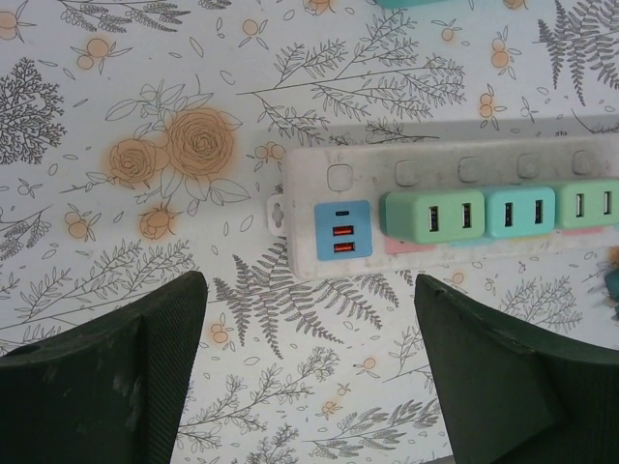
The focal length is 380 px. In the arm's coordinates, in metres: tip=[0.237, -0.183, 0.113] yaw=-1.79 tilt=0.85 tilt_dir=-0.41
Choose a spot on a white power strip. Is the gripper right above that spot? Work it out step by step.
White power strip: at (327, 174)
Where the gripper would land: (278, 254)
Offset right in the picture ≈ 0.025 m
Offset up in the picture ≈ 0.050 m
Picture right, in the arm's axes = (cos(yaw), sin(yaw)) = (cos(-1.79), sin(-1.79)) = (-0.217, -0.976)
Picture up, in the arm's axes = (-sin(yaw), cos(yaw)) = (0.976, -0.217)
Move = offset right · picture right + offset up · picture up = 0.025 · (-0.217, -0.976) + 0.050 · (0.976, -0.217) = (0.043, -0.035) m
New position = tip + move = (0.237, -0.183) + (0.043, -0.035) = (0.280, -0.218) m
Length of the move = √(0.043² + (-0.035)²) = 0.055 m
Lined up (within 0.02 m)? 0.055 ≥ 0.02, so no
